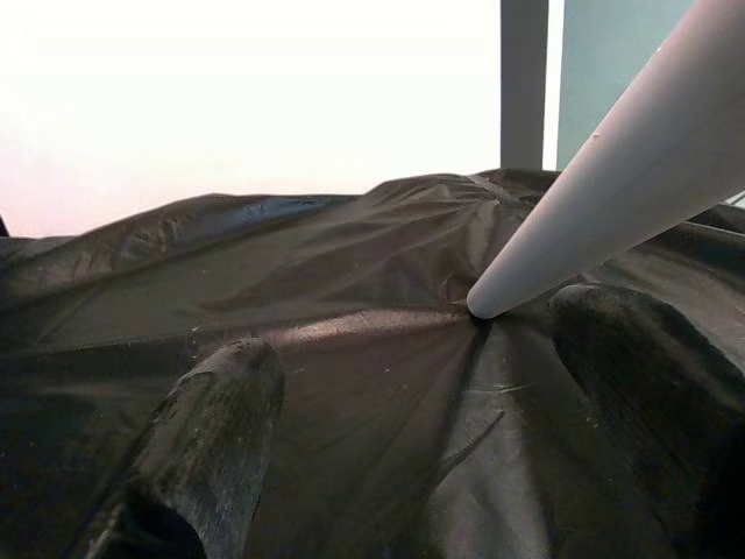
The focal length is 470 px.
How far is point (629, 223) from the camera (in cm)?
10.8
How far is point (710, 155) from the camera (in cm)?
9.8
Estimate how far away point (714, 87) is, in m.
0.09
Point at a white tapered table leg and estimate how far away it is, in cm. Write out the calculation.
Position in the image: (605, 175)
Endpoints: (587, 141), (688, 219)
Size in pixels = √((688 - 587)² + (219 - 141)²) = 128 px
True size ≈ 2.9 cm
Distance = focal length × true size / size in pixels = 470 × 2.9 / 128 = 10.6 cm
